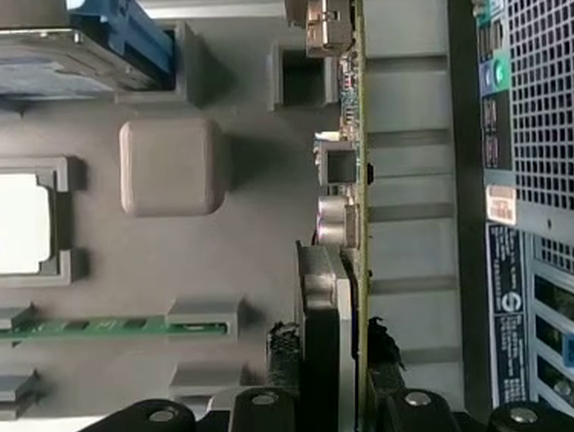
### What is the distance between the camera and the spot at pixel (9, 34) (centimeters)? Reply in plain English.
The picture puts the spot at pixel (9, 34) at a depth of 16.5 centimeters.

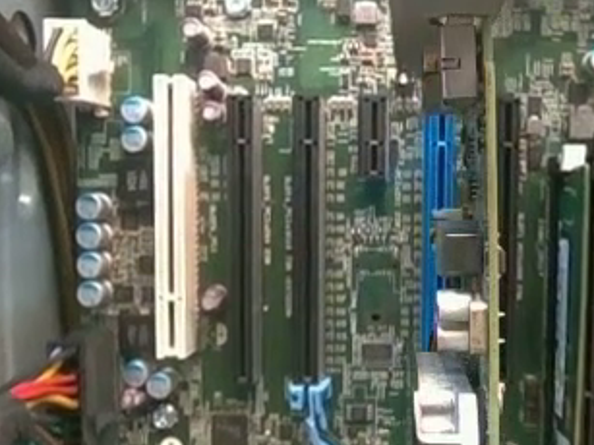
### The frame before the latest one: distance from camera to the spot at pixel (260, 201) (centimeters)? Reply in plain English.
The picture puts the spot at pixel (260, 201) at a depth of 32.1 centimeters.

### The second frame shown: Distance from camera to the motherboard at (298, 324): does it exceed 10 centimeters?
yes

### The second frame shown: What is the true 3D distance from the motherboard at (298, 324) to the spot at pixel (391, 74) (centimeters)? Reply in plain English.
The motherboard at (298, 324) and the spot at pixel (391, 74) sit about 8.5 centimeters from each other.

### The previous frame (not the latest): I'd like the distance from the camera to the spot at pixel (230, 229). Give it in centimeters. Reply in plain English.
From the lens, the spot at pixel (230, 229) is about 32.2 centimeters away.

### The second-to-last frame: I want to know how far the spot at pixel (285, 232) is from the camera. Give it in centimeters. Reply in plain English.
Measured from the camera, the spot at pixel (285, 232) is 32.2 centimeters away.

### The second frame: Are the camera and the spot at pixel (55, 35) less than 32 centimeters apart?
yes

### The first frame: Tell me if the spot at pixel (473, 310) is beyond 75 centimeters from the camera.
no

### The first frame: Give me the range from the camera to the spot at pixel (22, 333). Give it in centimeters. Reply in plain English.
The picture puts the spot at pixel (22, 333) at a depth of 30.0 centimeters.

